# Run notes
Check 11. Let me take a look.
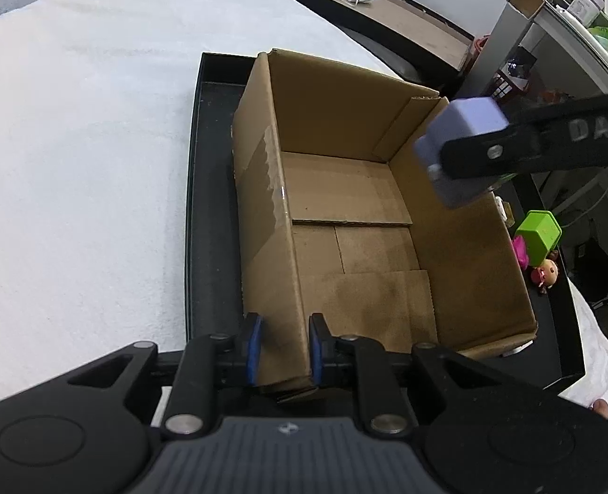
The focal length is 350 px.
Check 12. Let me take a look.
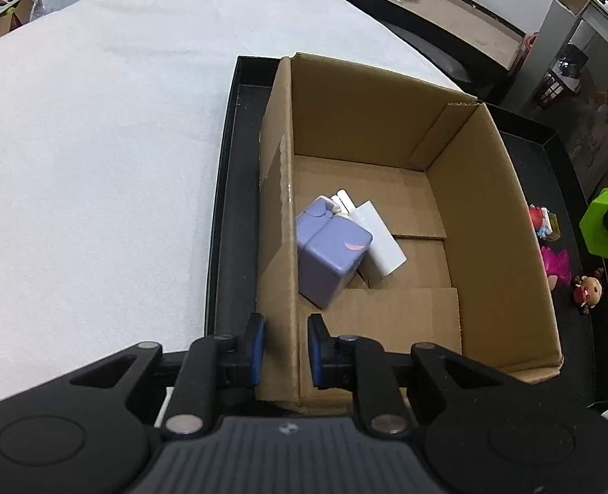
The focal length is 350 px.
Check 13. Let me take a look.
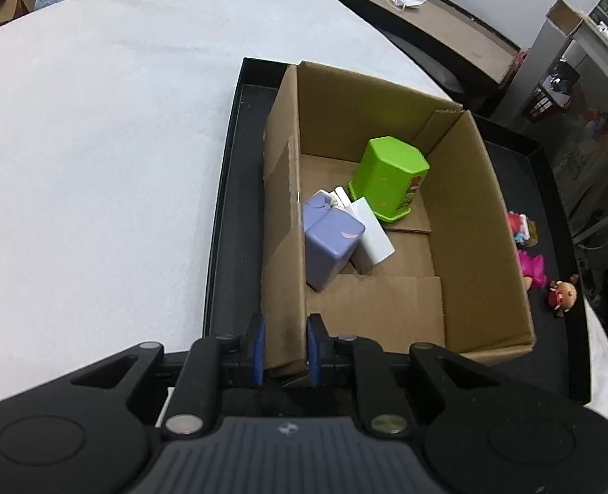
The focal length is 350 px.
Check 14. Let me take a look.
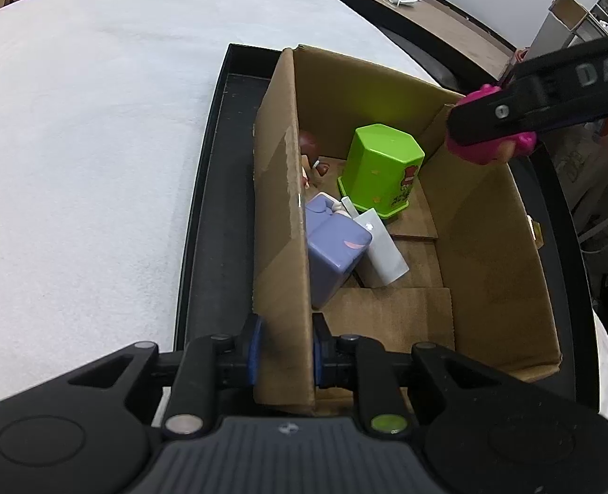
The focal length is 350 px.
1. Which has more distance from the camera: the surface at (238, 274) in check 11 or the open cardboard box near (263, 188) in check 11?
The surface at (238, 274) in check 11 is deeper.
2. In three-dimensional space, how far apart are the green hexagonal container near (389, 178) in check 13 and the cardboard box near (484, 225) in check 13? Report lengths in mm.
roughly 79mm
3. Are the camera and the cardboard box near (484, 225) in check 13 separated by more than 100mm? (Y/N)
Y
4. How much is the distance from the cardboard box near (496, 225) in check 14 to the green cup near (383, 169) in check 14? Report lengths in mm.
About 86mm, straight-line.
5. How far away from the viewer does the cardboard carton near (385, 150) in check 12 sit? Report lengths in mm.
281mm from the camera.
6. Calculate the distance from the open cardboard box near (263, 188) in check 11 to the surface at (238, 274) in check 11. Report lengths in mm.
That's roughly 82mm.
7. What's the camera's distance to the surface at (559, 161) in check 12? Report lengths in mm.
It's about 367mm away.
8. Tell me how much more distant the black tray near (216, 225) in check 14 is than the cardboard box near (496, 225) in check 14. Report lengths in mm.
That's about 32mm.
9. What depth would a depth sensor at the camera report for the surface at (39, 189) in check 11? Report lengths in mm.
Approximately 214mm.
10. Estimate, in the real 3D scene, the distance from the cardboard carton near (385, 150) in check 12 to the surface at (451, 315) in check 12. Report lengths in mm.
roughly 143mm
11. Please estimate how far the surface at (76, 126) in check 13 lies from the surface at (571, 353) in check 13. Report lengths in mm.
Best guess: 607mm.
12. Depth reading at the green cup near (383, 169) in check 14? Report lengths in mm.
229mm or so.
